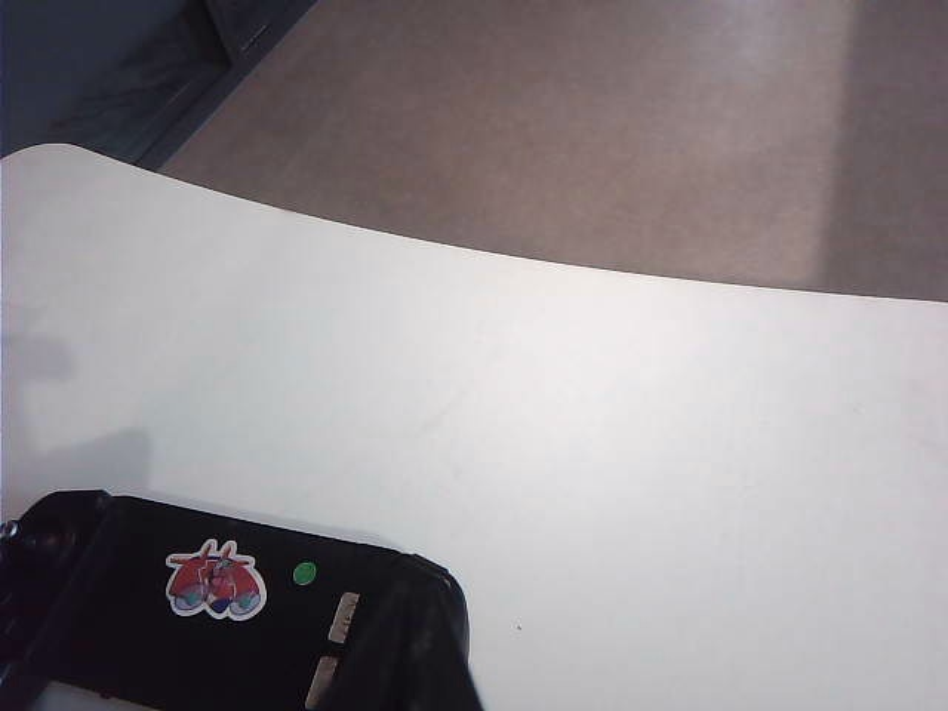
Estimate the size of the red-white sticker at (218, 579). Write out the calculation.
Physical size ≈ 4.1 cm
Opposite edges: (169, 579), (262, 579)
Size in the image = 262 - 169 = 93 px
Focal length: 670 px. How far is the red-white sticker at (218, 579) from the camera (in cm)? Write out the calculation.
Distance from the camera = focal length · physical size / size in the image = 670 · 4.1 / 93 = 29.5 cm
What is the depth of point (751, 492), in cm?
32.6
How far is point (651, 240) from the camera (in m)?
1.356
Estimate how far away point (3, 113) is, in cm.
130.2
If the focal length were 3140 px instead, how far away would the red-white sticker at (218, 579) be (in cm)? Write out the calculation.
Distance from the camera = focal length · physical size / size in the image = 3140 · 4.1 / 93 = 138.4 cm
